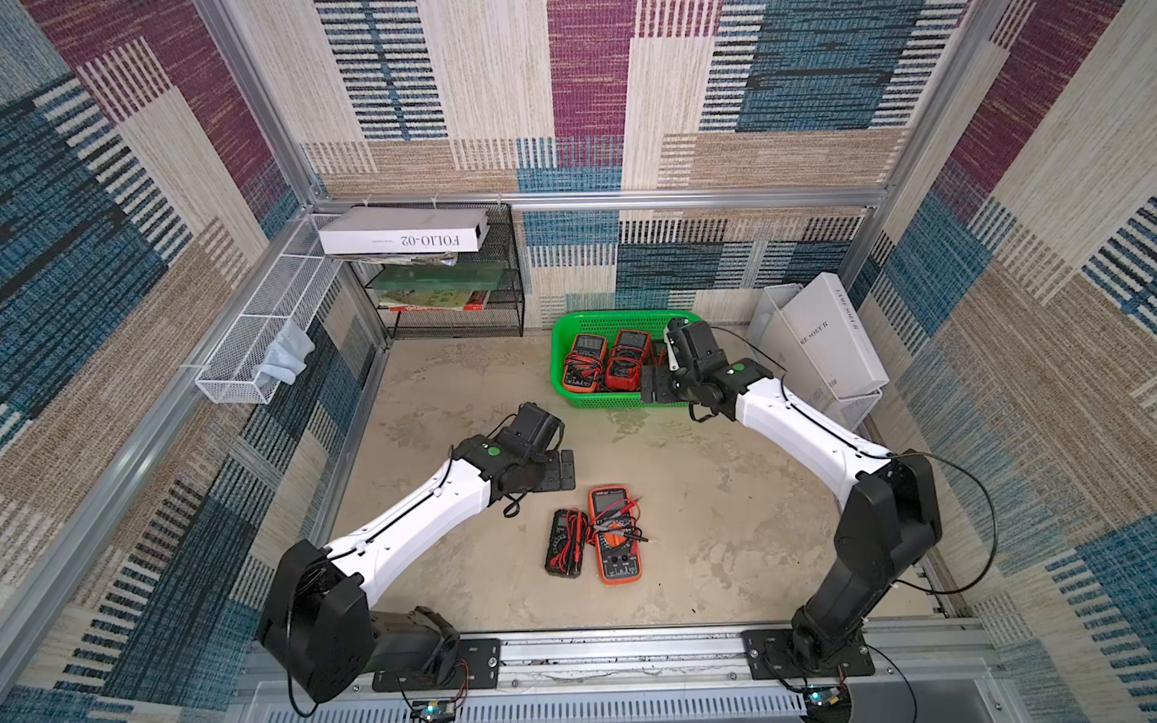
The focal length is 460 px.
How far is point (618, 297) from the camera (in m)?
1.201
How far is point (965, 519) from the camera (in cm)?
80.6
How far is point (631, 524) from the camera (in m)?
0.862
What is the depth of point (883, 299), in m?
1.011
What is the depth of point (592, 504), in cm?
87.7
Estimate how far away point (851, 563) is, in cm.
50.5
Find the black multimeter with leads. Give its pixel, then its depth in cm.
(570, 528), 85.4 cm
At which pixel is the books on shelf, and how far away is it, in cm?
(398, 287), 94.2 cm
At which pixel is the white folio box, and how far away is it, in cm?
(383, 228), 81.6 cm
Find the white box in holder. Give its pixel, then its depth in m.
(823, 323), 0.959 m
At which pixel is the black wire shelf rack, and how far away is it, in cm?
(480, 294), 106.1 cm
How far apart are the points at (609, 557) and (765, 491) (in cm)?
36.1
